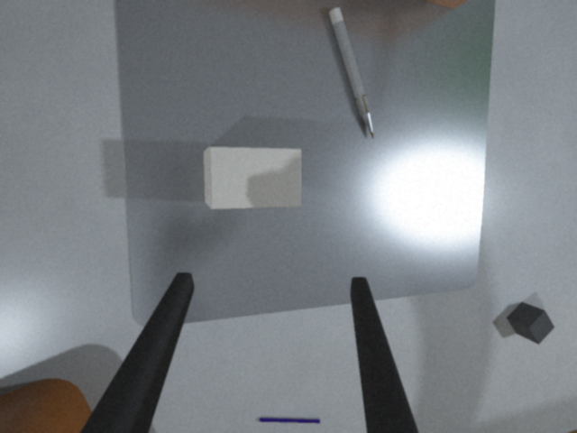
Input: Ranking the pen located at (352, 67) and pixel (571, 311) by distance from the camera, which comes out farther?
A. the pen located at (352, 67) B. pixel (571, 311)
Output: B. pixel (571, 311)
Input: Between the cube located at (530, 322) and the block located at (251, 177), what's closest to the camera?
A. the block B. the cube
Output: A. the block
Input: What's the z-distance of pixel (570, 133) from the camera?
A. 15.6 inches B. 69.2 inches C. 7.4 inches D. 32.9 inches
Output: A. 15.6 inches
Input: distance camera pixel (399, 52)
A. 35.4 inches B. 12.7 inches C. 7.6 inches D. 21.2 inches
Output: B. 12.7 inches
Input: The block located at (251, 177) to the cube located at (530, 322), how far?
A. 21.2 inches B. 8.9 inches C. 13.8 inches D. 32.6 inches
Output: C. 13.8 inches
Input: In this picture, how far from the camera is pixel (57, 290)?
A. 20.6 inches B. 5.3 inches C. 10.4 inches D. 2.7 inches
Output: C. 10.4 inches
Input: What's the 3D distance pixel (570, 133) to the pen located at (352, 67)?
A. 5.3 inches B. 1.2 inches C. 11.1 inches D. 2.5 inches
Output: C. 11.1 inches
